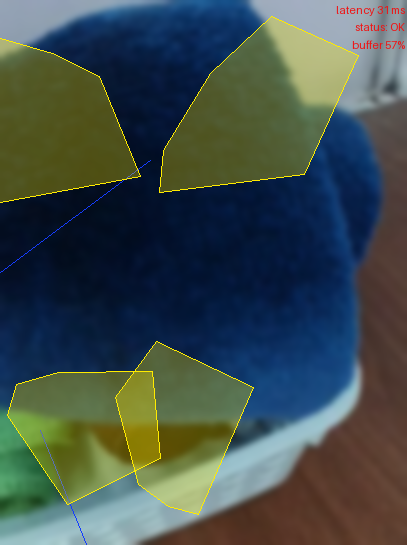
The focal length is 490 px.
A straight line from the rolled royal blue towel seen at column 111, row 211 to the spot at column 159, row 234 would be 0.006 metres long.
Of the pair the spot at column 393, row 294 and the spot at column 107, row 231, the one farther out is the spot at column 393, row 294.
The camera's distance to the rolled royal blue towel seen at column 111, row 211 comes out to 0.053 metres.
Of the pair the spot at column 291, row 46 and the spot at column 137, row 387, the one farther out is the spot at column 291, row 46.
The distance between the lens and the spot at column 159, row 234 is 0.053 metres.
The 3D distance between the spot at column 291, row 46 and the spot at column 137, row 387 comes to 0.405 metres.
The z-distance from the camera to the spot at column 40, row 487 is 0.160 metres.
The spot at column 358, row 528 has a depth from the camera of 0.181 metres.
